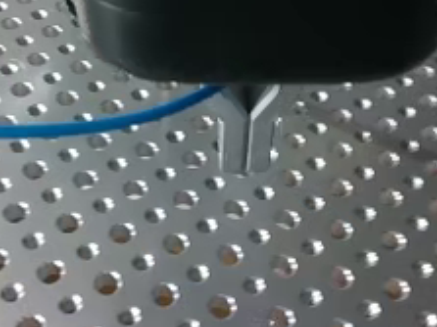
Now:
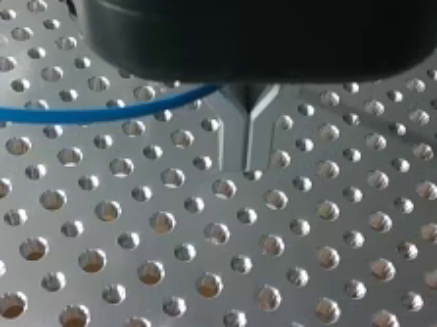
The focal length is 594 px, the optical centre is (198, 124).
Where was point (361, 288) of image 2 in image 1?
[375, 308]
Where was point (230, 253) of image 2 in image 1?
[242, 274]
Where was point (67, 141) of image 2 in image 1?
[82, 165]
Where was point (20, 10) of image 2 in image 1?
[36, 36]
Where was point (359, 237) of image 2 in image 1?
[372, 257]
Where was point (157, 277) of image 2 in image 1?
[170, 298]
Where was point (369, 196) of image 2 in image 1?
[382, 215]
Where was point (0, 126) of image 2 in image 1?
[18, 151]
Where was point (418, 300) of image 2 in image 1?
[432, 319]
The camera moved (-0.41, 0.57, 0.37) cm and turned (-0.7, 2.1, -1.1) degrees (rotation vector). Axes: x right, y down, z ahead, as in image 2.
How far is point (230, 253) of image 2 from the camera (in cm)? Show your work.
Match in image 1: (242, 274)
Lens distortion: small
With the camera's turn undone = (242, 274) rotated by (0.7, -2.1, 1.1) degrees = (217, 267)
Shift in y = 267 - 253 = 14 px
Pixels from centre = 267 - 124 = 143 px
Depth = (focal length * move down - pixels from centre * move ahead) / shift = (594 * 0.57 - 143 * 0.37) / 14 = (338.58 - 52.91) / 14 = 285.67 / 14 = 20.4 cm
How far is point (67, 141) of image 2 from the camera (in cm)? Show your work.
Match in image 1: (82, 165)
Lens distortion: small
With the camera's turn undone = (82, 165) rotated by (0.7, -2.1, 1.1) degrees = (59, 156)
Shift in y = 156 - 141 = 15 px
Pixels from centre = 156 - 124 = 32 px
Depth = (focal length * move down - pixels from centre * move ahead) / shift = (594 * 0.57 - 32 * 0.37) / 15 = (338.58 - 11.84) / 15 = 326.74 / 15 = 21.8 cm
